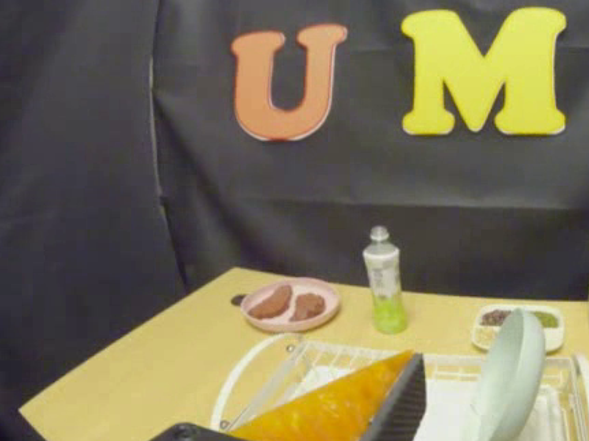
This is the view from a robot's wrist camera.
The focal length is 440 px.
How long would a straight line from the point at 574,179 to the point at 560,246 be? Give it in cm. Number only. 16.9
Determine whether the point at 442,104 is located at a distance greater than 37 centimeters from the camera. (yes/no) yes
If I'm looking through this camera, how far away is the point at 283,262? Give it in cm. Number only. 111.6
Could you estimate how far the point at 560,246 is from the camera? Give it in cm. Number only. 78.9
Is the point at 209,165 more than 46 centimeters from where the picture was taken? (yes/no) yes
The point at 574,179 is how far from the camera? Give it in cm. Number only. 74.1
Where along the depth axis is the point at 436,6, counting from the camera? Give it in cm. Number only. 80.6
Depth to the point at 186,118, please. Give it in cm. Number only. 113.9
